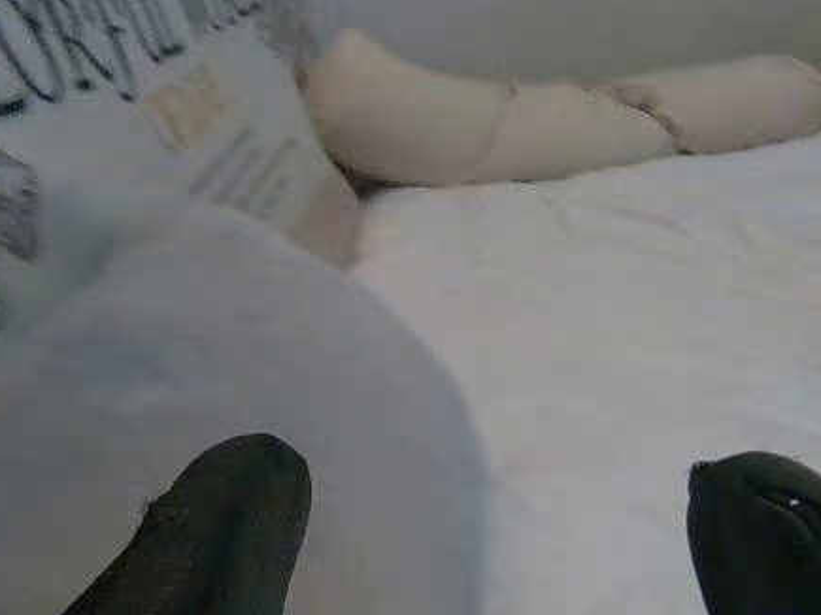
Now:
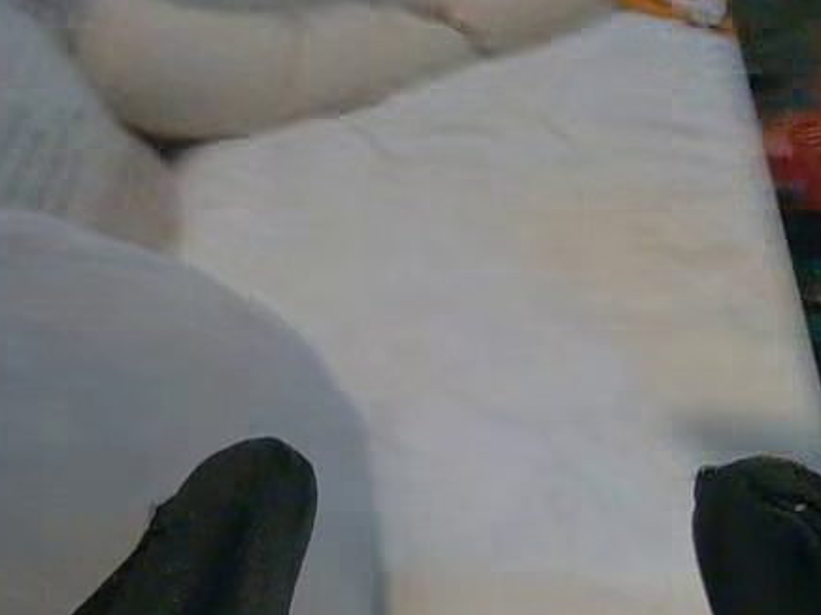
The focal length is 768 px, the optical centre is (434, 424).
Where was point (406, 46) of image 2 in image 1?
[606, 130]
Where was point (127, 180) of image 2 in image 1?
[322, 207]
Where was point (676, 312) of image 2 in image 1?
out of view
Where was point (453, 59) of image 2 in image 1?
[652, 150]
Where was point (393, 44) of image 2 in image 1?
[594, 126]
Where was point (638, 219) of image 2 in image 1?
[810, 334]
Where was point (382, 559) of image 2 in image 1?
[479, 606]
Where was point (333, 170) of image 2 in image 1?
[511, 232]
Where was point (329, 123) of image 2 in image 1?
[516, 189]
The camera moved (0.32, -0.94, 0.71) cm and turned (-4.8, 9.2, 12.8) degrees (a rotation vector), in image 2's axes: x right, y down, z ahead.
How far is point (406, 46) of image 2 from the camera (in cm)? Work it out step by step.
Match in image 1: (606, 130)
Lens distortion: small
Corrected for the turn = (606, 130) rotated by (4.8, -9.2, -12.8) degrees = (407, 41)
Disparity in y = 41 - 46 = -5 px, too small to triangulate
Depth by eye ≈ 100.9 cm
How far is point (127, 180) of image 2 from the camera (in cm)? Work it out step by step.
Match in image 1: (322, 207)
Lens distortion: small
Corrected for the turn = (322, 207) rotated by (4.8, -9.2, -12.8) degrees = (131, 172)
Disparity in y = 172 - 180 = -8 px, too small to triangulate
Depth by eye ≈ 78.6 cm
